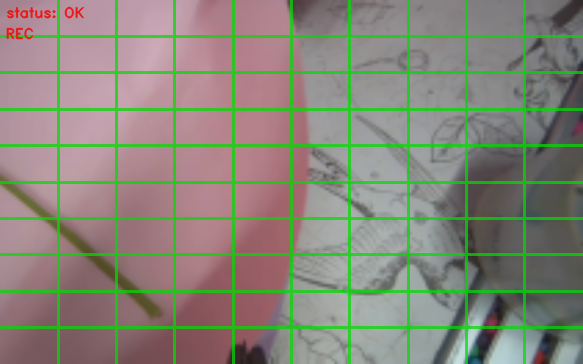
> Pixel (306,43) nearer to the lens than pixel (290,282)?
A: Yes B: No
B
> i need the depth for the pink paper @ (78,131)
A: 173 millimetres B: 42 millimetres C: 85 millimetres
A
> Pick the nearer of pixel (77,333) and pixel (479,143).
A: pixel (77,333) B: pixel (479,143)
A
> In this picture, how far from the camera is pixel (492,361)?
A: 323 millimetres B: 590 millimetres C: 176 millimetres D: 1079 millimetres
C
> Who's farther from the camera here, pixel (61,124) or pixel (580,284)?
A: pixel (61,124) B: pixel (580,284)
A
